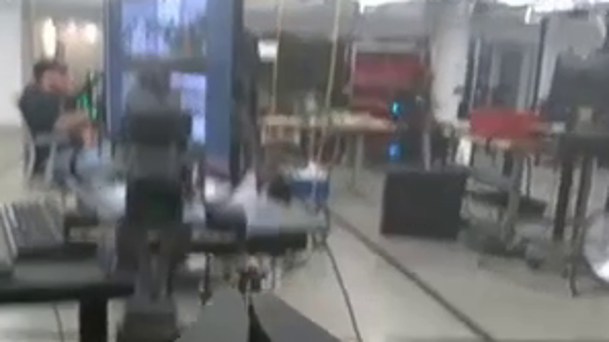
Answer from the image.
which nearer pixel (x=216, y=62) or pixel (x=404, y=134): Pixel (x=216, y=62).
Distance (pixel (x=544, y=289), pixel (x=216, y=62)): 12.3 feet.
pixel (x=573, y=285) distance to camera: 14.8 feet.
